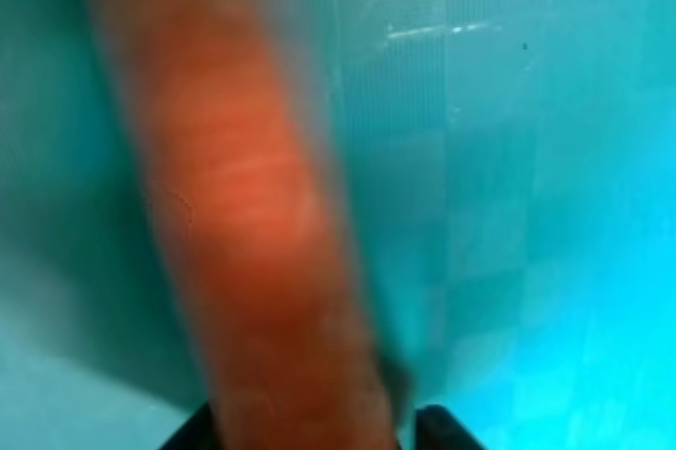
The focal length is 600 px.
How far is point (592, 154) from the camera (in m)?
0.08
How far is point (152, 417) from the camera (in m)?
0.09
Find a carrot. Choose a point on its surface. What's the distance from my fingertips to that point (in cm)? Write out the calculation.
Where the fingertips would meet: pixel (320, 429), depth ~ 9.5 cm
Carrot: pixel (254, 236), depth ~ 6.8 cm
Ahead = object depth - fingertip depth = 6.8 - 9.5 = -2.7 cm
Right of the fingertips ~ -0.7 cm
Down from the fingertips ~ -3.2 cm
Total distance = sqrt(ahead**2 + right**2 + down**2) = sqrt((-2.7)**2 + (-0.7)**2 + (-3.2)**2) = 4.2 cm
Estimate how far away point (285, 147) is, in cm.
6.7
